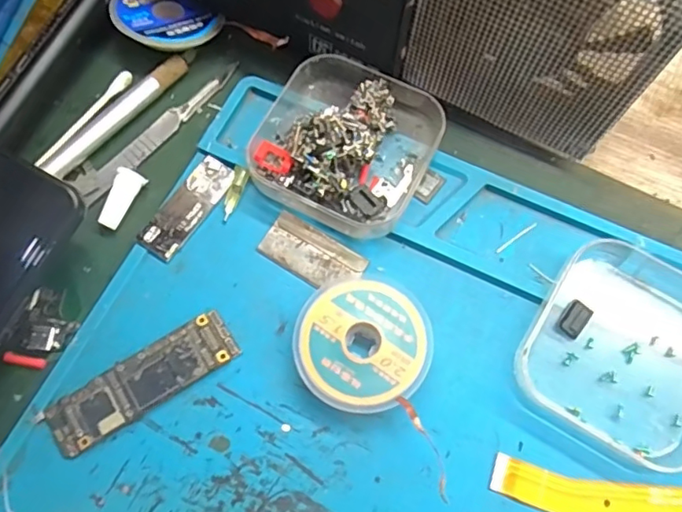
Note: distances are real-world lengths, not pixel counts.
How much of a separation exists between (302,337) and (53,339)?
8.8 cm

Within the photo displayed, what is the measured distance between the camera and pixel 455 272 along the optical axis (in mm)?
209

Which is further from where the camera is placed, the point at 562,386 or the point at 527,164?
the point at 527,164

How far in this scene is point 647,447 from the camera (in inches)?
7.28

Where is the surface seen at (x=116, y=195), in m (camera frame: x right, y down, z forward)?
(-0.085, -0.023, 0.212)

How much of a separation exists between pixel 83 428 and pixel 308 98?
14.6 centimetres

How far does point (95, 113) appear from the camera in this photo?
0.748ft

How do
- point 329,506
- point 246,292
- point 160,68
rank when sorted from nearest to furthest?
1. point 329,506
2. point 246,292
3. point 160,68

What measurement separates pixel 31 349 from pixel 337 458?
111 mm

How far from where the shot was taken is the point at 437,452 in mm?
186

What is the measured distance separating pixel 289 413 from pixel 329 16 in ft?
0.457

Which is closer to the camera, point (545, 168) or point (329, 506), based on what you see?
point (329, 506)

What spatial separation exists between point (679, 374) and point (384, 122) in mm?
137

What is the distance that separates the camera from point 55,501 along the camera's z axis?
0.587 feet

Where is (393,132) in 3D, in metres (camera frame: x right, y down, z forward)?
(0.021, -0.049, 0.222)

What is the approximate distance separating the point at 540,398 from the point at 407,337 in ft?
0.167

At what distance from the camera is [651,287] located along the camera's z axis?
20.3 centimetres

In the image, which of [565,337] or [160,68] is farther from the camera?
[160,68]

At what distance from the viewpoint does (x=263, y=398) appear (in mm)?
192

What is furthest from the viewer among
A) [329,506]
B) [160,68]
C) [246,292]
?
[160,68]

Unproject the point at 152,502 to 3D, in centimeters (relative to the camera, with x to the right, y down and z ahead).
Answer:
(-6.0, 7.9, 17.9)

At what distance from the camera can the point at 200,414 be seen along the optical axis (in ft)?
0.620

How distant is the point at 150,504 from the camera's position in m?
0.179
